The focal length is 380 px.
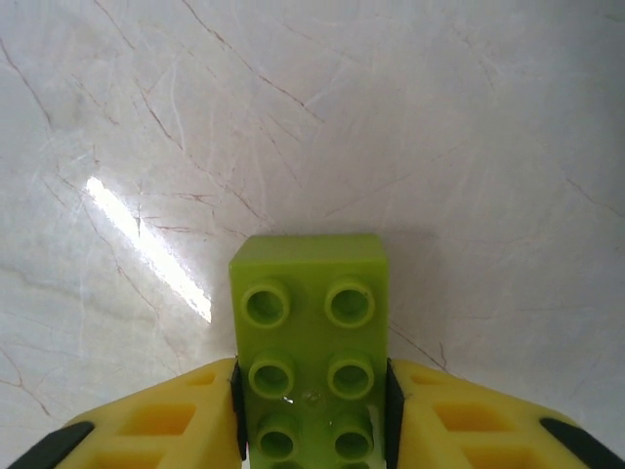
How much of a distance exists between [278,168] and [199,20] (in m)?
0.04

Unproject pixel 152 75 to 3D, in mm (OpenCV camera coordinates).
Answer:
(-35, -36, 85)

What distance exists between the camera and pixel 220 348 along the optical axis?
0.336 ft

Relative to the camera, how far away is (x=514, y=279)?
0.09m

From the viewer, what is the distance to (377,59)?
0.265 ft

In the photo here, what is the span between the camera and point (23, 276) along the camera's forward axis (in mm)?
101

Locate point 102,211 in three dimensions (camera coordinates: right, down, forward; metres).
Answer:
(-0.051, -0.006, 0.094)

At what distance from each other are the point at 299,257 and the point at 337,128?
0.03 metres

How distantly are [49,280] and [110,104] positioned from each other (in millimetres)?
50

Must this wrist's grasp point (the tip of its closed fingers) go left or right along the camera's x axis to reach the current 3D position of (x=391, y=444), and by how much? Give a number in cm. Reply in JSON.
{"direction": "right", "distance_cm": 1.7}

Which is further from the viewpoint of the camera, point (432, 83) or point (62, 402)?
point (62, 402)

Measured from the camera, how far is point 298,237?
91mm

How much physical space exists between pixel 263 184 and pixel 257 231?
0.01m

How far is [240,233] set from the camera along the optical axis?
0.09 m

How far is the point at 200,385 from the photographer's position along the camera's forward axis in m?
0.08

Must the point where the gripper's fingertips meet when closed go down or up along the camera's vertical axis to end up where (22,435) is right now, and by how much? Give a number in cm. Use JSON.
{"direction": "down", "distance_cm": 2.5}

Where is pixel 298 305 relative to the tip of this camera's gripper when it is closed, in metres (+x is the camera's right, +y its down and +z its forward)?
(-0.003, -0.021, -0.015)

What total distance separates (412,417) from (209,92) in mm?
77

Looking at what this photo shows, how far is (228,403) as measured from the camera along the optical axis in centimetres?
7.3

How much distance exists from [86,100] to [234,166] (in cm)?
3.7

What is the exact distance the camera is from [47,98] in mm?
88

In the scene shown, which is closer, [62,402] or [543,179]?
[543,179]

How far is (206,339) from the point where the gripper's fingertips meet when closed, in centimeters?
3.1

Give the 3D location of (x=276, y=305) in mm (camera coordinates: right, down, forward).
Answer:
(-6, 14, 78)

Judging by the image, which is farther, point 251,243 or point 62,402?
point 62,402
